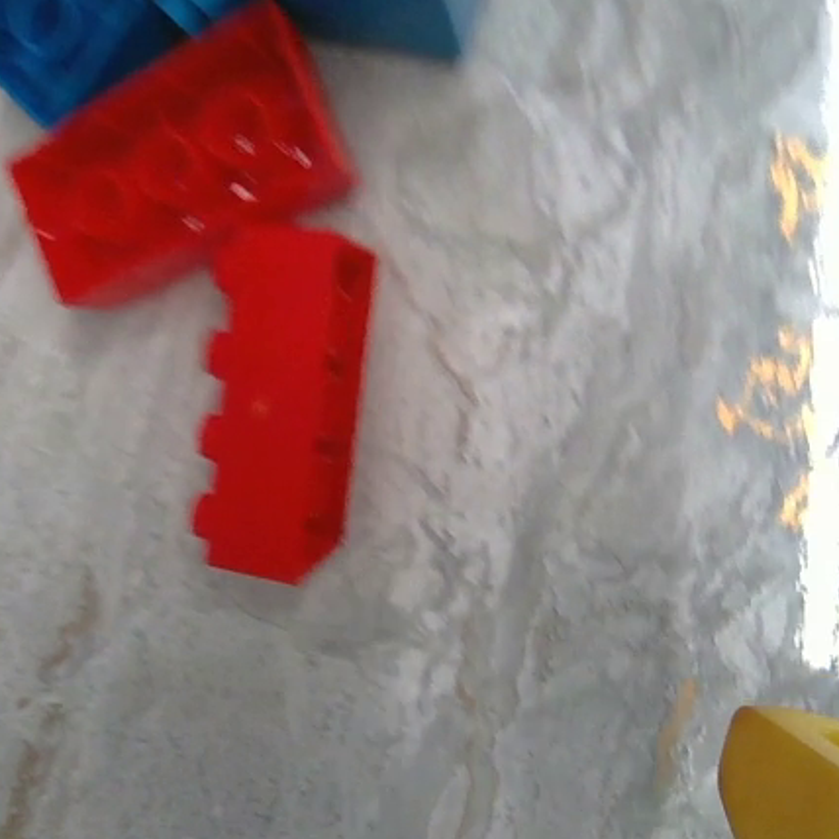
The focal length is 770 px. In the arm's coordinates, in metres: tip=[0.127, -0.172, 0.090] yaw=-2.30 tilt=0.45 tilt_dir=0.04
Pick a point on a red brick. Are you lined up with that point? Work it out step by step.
Red brick: pixel (283, 404)
Going straight down, the gripper lands at: (449, 586)
Error right in the image ≈ -0.025 m
Error up in the image ≈ 0.040 m
Image right, in the arm's axes = (cos(yaw), sin(yaw)) = (cos(-2.30), sin(-2.30)) = (-0.666, -0.746)
Image up, in the arm's axes = (-sin(yaw), cos(yaw)) = (0.746, -0.666)
Move = error right × image right + error up × image up = -0.025 × (-0.666, -0.746) + 0.040 × (0.746, -0.666) = (0.046, -0.008) m
Target = tip + move = (0.127, -0.172) + (0.046, -0.008) = (0.173, -0.180) m
Distance to move = √(0.046² + (-0.008)²) = 0.047 m
Lined up (within 0.02 m)? 0.047 ≥ 0.02, so no
